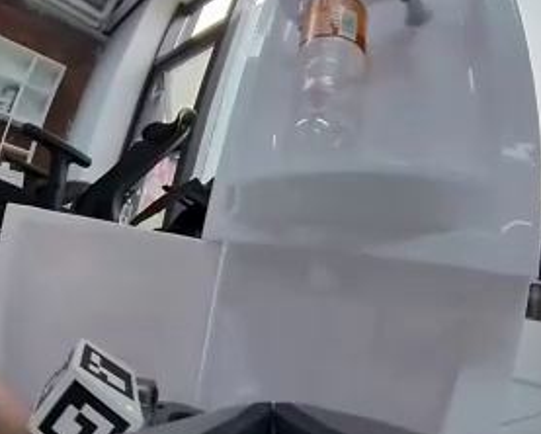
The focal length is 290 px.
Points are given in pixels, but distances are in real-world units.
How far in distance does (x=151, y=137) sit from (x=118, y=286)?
50.01 inches

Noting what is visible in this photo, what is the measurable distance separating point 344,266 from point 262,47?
0.28m

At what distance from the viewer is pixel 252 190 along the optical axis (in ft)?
0.80

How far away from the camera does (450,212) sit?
15.8cm

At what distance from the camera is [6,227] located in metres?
0.31

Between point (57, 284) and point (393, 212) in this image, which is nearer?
point (393, 212)

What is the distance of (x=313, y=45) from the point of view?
22.8 centimetres

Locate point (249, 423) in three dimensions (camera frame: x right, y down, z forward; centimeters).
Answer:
(-0.8, 6.7, 8.3)

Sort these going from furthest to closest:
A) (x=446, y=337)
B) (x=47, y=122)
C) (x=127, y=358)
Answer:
(x=47, y=122) → (x=127, y=358) → (x=446, y=337)

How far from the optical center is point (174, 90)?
2084mm

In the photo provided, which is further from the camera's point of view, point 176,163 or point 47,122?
point 47,122

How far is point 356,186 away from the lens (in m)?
0.18

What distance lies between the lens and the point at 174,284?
12.60 inches

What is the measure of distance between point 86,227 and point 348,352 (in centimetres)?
31.8

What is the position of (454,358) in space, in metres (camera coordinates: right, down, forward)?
(0.130, 0.098, 0.172)

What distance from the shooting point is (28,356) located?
0.29m

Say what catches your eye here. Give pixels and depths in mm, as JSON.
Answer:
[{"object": "upturned bottle", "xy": [329, 36], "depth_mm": 223}, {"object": "white dispenser", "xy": [379, 135], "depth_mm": 235}]

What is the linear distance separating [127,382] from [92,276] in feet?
0.51
